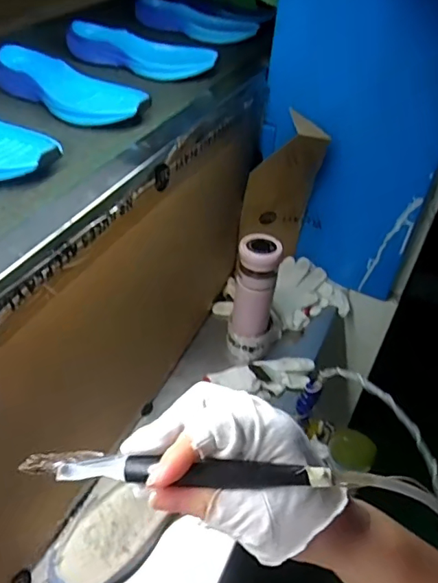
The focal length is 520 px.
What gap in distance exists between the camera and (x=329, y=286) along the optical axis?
1063mm

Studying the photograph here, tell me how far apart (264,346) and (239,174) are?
1.011ft

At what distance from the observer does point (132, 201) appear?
0.583 meters

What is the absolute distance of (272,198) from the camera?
93.5 centimetres

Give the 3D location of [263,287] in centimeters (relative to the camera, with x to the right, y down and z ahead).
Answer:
(7.2, -0.6, 83.4)

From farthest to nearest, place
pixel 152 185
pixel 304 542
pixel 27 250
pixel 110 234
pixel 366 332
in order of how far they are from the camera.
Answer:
1. pixel 366 332
2. pixel 152 185
3. pixel 110 234
4. pixel 27 250
5. pixel 304 542

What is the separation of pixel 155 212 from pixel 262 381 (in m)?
0.331

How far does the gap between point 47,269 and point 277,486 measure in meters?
0.308

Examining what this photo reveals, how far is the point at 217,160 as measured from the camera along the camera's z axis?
2.651 ft

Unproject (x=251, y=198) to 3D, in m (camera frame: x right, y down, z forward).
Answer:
(0.059, -0.169, 0.934)

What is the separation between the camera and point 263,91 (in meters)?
0.868

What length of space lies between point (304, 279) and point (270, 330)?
165mm

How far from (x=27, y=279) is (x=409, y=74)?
638 millimetres

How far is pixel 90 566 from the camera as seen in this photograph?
64.7cm

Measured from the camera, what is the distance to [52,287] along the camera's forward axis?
49.4 cm

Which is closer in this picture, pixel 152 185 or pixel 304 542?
pixel 304 542

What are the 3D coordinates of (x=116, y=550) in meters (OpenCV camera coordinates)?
(-0.129, 0.326, 0.658)

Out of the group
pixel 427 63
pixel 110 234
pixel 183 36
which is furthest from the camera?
pixel 183 36

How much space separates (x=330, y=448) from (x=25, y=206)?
2.032ft

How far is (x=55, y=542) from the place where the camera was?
675 millimetres

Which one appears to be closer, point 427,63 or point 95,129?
point 95,129

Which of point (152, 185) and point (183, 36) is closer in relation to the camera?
point (152, 185)

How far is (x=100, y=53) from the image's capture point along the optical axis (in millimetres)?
815
